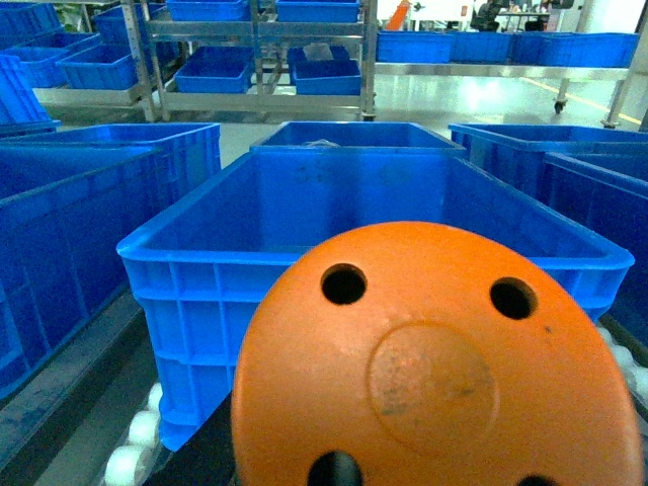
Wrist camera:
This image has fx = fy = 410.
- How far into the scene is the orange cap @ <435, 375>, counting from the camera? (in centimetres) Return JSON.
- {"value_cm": 6.4}
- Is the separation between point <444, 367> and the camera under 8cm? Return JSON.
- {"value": true}
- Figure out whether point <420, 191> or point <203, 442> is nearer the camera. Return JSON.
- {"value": "point <203, 442>"}
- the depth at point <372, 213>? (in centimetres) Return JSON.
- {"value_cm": 65.3}
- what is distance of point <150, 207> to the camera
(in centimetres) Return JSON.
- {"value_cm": 62.2}
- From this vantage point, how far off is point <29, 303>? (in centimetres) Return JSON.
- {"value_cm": 37.6}
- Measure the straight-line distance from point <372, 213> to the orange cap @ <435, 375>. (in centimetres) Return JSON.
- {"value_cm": 59.7}
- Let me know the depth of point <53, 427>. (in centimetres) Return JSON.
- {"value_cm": 31.6}
